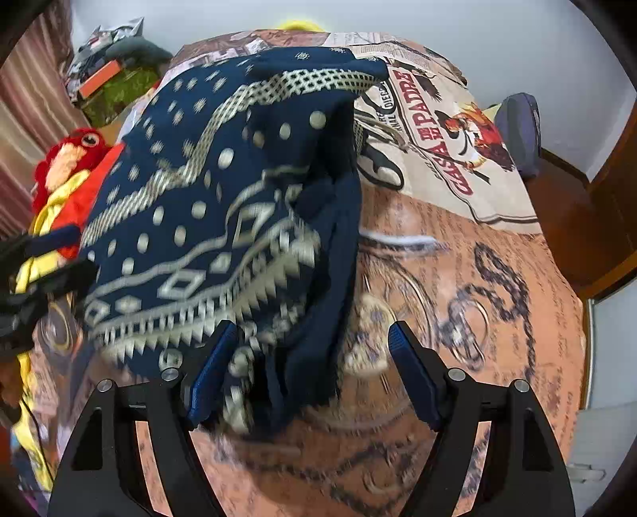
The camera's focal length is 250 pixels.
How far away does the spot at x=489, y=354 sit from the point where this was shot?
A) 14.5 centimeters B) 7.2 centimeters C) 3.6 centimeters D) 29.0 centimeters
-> A
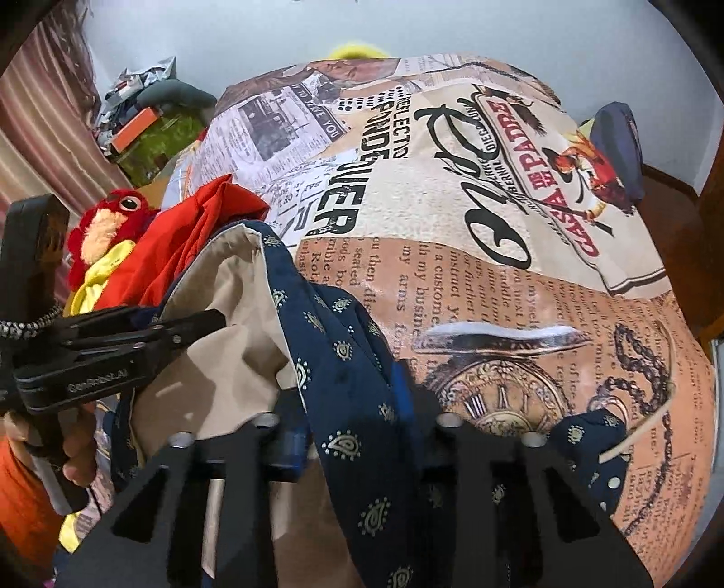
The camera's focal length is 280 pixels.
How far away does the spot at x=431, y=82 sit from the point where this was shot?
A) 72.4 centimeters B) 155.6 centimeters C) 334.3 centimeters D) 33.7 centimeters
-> D
